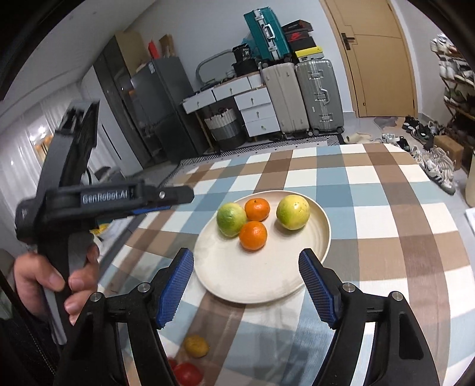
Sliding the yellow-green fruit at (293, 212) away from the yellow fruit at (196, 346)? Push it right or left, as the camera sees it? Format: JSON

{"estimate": "right"}

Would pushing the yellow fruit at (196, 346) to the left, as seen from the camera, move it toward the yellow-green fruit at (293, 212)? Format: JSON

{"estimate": "no"}

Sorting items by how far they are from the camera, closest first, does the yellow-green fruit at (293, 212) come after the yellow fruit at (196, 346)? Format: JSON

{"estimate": "yes"}

